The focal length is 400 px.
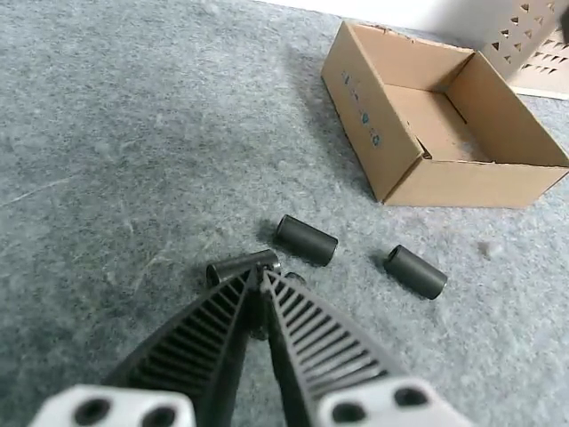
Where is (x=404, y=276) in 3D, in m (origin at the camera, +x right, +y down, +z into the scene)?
(0.071, 0.038, 0.239)

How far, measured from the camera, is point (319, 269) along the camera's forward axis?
23.0cm

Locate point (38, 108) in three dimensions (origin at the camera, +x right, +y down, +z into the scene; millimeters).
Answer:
(-143, -61, 234)

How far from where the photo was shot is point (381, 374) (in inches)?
3.22

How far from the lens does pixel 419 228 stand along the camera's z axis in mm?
281

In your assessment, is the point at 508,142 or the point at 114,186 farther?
the point at 508,142

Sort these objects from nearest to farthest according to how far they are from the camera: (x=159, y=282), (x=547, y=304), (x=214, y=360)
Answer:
(x=214, y=360), (x=159, y=282), (x=547, y=304)

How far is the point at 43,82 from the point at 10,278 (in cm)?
13.6

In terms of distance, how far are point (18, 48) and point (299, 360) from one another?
28.0 cm

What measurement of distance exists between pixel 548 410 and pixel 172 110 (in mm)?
291

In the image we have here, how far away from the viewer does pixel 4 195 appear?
0.638 ft

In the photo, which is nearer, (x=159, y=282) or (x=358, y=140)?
(x=159, y=282)

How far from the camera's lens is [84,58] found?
273 millimetres

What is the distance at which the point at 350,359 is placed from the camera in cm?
8.8

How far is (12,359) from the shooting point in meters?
0.15

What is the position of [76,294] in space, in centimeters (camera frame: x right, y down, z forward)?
(-9.2, 3.6, 17.8)

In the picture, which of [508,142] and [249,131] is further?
[508,142]

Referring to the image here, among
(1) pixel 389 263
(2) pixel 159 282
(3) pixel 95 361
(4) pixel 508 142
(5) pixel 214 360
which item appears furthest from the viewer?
(4) pixel 508 142

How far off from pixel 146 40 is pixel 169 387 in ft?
0.96

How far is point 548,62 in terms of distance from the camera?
1.543 ft

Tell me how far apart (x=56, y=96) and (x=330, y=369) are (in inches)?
9.46

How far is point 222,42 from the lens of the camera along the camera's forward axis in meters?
0.34

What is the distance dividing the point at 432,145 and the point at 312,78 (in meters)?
0.12
